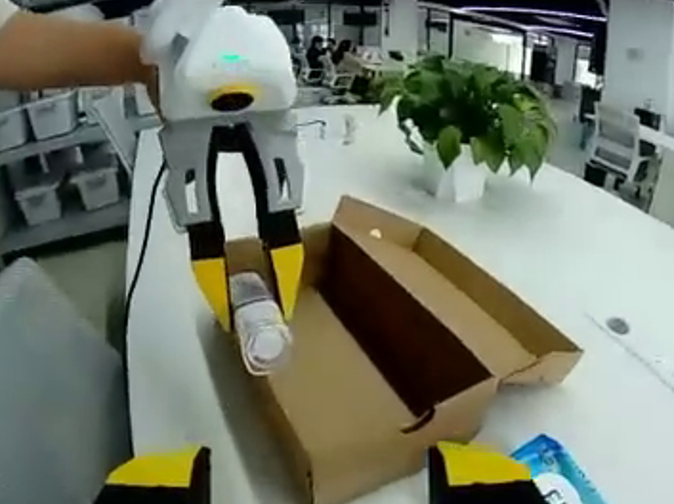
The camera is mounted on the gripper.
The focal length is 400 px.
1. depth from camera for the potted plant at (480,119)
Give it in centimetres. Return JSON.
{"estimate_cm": 65.5}
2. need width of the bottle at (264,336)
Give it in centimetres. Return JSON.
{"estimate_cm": 2.7}
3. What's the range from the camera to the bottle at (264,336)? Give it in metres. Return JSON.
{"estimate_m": 0.208}
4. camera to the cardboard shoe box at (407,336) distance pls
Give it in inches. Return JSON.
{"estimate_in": 14.8}
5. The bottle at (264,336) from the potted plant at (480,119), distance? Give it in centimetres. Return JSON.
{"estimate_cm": 63.6}
